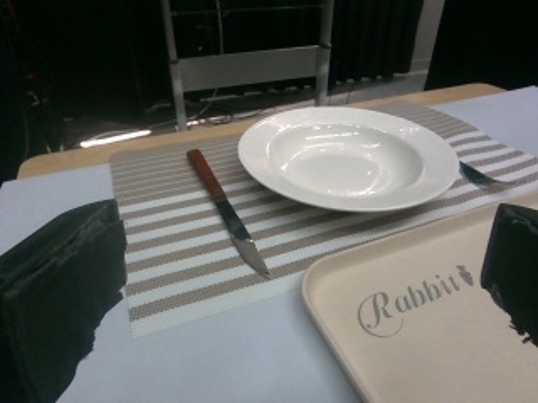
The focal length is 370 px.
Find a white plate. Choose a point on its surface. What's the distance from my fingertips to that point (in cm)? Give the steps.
Where the fingertips would meet: at (300, 226), depth: about 11.4 cm
White plate: at (347, 158), depth: about 40.3 cm
Forward = object depth - fingertip depth = 40.3 - 11.4 = 28.9 cm
Right of the fingertips: about 7.6 cm
Down from the fingertips: about -5.5 cm
Distance = sqrt(forward^2 + right^2 + down^2) = sqrt(28.9^2 + 7.6^2 + (-5.5)^2) = 30.4 cm
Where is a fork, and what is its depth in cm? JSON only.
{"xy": [473, 175], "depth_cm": 38.6}
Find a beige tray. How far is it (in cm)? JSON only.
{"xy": [441, 353], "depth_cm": 21.8}
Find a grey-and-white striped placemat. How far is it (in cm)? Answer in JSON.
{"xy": [194, 281], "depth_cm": 26.8}
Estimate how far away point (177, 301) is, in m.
0.254
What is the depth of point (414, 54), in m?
2.745
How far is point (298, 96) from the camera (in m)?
2.342
